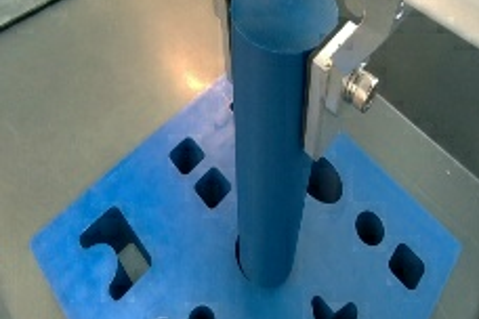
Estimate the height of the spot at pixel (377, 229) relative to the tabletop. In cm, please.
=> 4.1 cm
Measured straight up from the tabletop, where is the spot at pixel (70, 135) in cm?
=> 0.0 cm
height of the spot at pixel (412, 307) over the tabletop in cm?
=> 5.0 cm
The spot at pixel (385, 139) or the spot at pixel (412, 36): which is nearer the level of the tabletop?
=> The spot at pixel (385, 139)
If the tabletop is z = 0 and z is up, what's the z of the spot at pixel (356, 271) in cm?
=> 5.0 cm
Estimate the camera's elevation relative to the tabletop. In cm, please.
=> 27.3 cm
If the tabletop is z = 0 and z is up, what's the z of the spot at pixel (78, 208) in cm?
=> 4.9 cm
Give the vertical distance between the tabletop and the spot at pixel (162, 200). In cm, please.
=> 4.9 cm
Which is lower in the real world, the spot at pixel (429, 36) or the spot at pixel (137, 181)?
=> The spot at pixel (137, 181)
